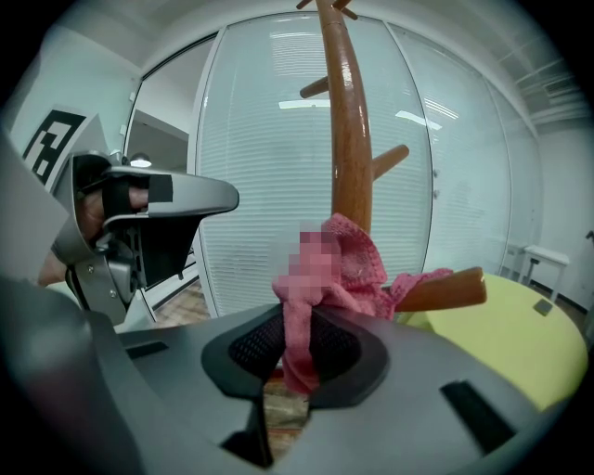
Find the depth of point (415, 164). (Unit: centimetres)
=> The camera is 43.2 centimetres from point (415, 164).
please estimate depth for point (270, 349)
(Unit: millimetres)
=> I'd estimate 75 millimetres.
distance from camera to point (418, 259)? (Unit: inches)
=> 20.3 inches.
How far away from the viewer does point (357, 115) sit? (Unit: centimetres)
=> It's roughly 10.1 centimetres from the lens.
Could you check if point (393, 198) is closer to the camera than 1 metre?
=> yep
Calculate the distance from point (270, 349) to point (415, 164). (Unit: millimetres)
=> It's about 719 millimetres.
